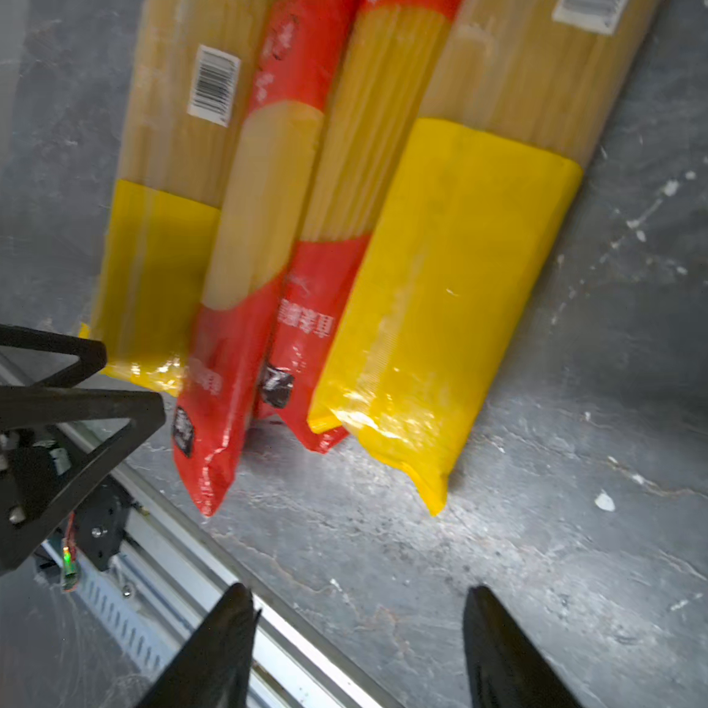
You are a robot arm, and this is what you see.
Lining up the fingers on the yellow spaghetti pack at [533, 62] means moving them 7.1 centimeters to the right and 11.8 centimeters up.
The axial distance from the jaws to the yellow spaghetti pack at [533, 62] is 14.8 centimeters.
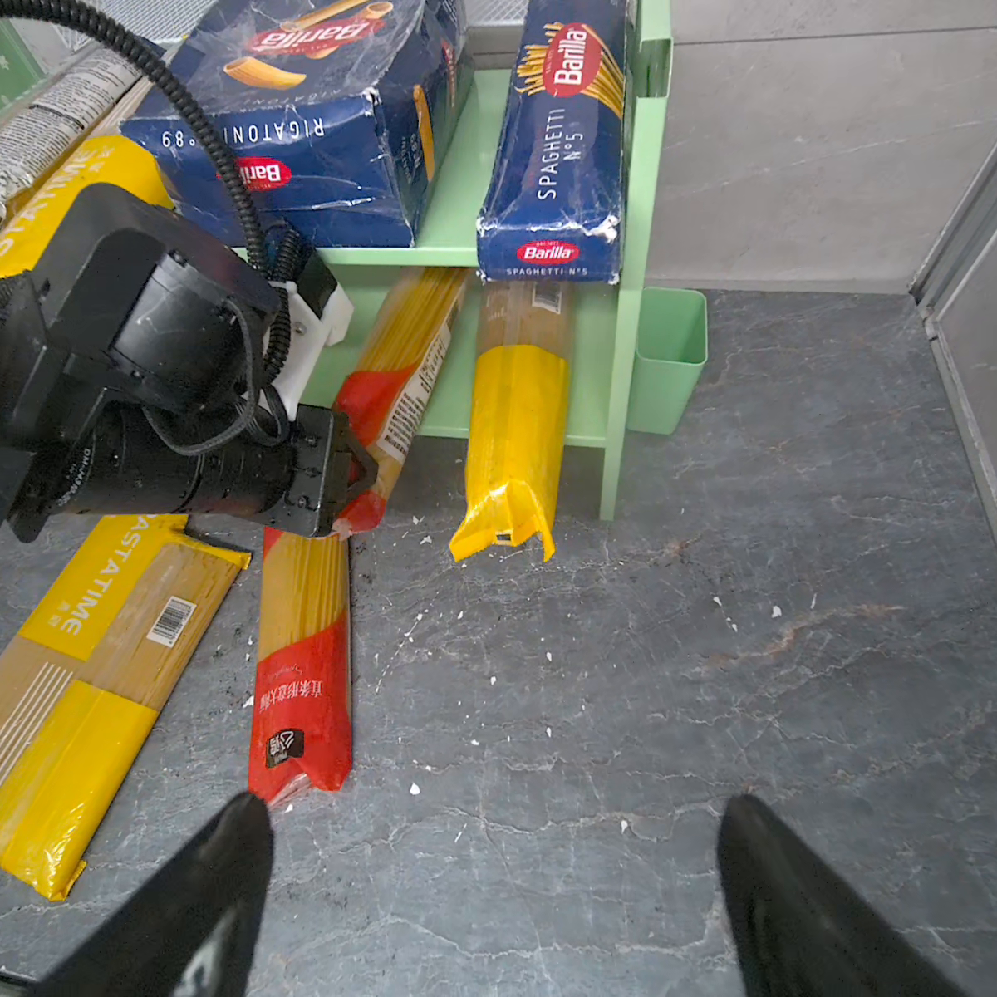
Lining up the fingers on the yellow spaghetti bag at [523, 334] means moving them 1.3 centimeters to the right and 0.1 centimeters up.
The axial distance from the jaws to the barcode spaghetti bag at [385, 396] is 31.1 centimeters.
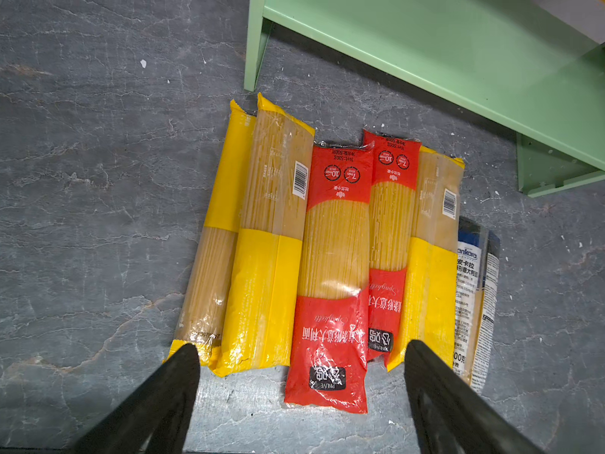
Lining up the fingers on the red pack at [327, 371] means moving them 2.6 centimeters to the right and 16.3 centimeters down.
The axial distance from the jaws to the long yellow plastic spaghetti bag at [262, 295] is 12.8 centimeters.
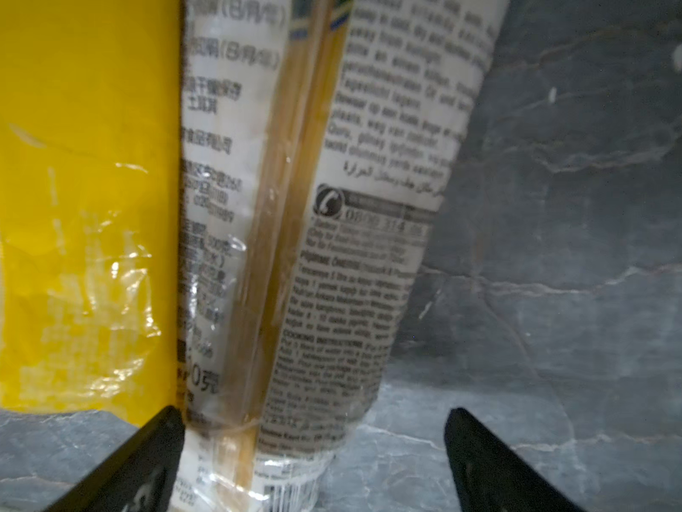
Lining up the fingers on the yellow spaghetti pack at [53, 80] means moving them 6.4 centimeters to the left and 9.2 centimeters up.
The axial distance from the jaws to the yellow spaghetti pack at [53, 80] is 1.5 centimeters.
